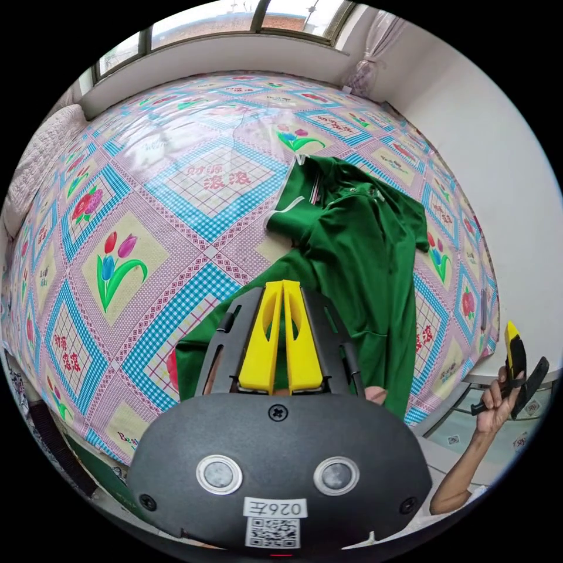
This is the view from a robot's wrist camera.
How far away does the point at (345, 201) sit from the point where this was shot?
~21.6 centimeters
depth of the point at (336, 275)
~21.3 centimeters
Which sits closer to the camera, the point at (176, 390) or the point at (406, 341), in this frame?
the point at (176, 390)
